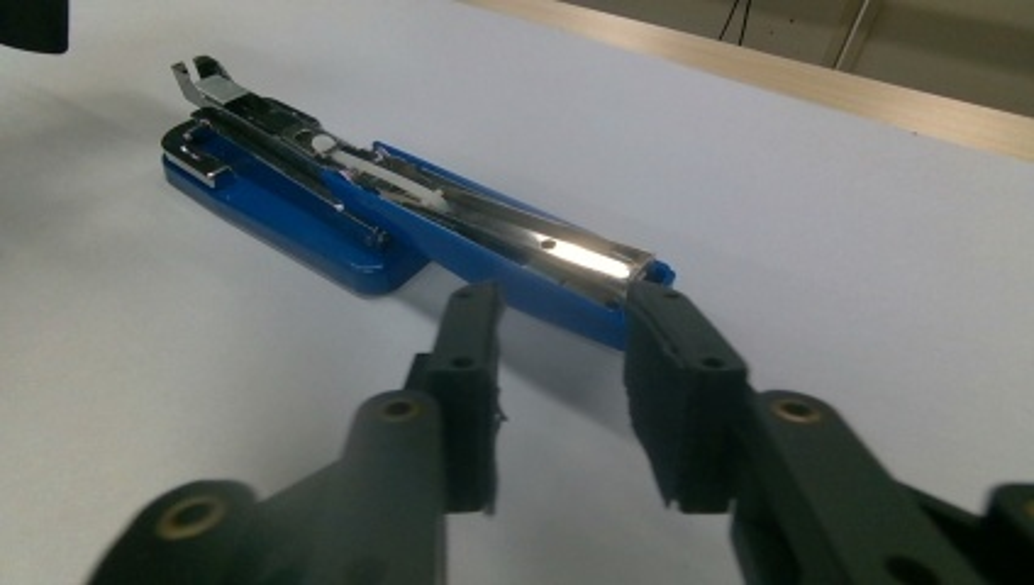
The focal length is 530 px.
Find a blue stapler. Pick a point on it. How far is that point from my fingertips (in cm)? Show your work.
Where the fingertips would meet: at (558, 322), depth: about 11.2 cm
Blue stapler: at (367, 213), depth: about 17.1 cm
Forward = object depth - fingertip depth = 17.1 - 11.2 = 5.9 cm
Right of the fingertips: about -5.7 cm
Down from the fingertips: about -3.2 cm
Distance = sqrt(forward^2 + right^2 + down^2) = sqrt(5.9^2 + (-5.7)^2 + (-3.2)^2) = 8.8 cm
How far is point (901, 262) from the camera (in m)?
0.187
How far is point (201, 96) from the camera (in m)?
0.207
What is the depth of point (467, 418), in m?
0.075
